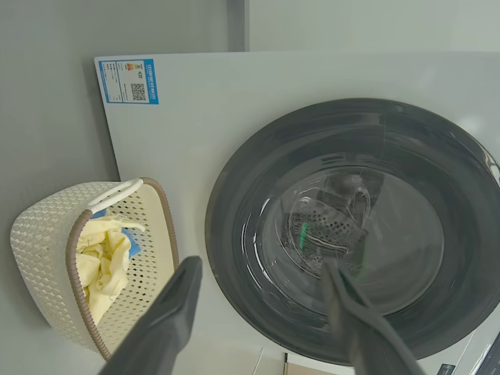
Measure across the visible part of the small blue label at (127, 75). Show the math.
Actual size ≈ 6.5 cm
Opposite edges: (127, 60), (128, 103)
Apparent size = √((128 − 127)² + (103 − 60)²) = 43 px
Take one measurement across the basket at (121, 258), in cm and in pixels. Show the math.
Actual size ≈ 24.0 cm
Opposite edges: (33, 297), (174, 236)
Apparent size = √((174 − 33)² + (297 − 236)²) = 154 px
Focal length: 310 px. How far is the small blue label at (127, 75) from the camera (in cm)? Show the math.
Depth = focal length × actual size / apparent size = 310 × 6.5 / 43 = 46.9 cm
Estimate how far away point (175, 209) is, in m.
0.585
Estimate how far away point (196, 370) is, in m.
1.178
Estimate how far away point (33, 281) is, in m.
0.421
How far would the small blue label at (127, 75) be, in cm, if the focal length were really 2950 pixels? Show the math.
Depth = focal length × actual size / apparent size = 2950 × 6.5 / 43 = 445.9 cm
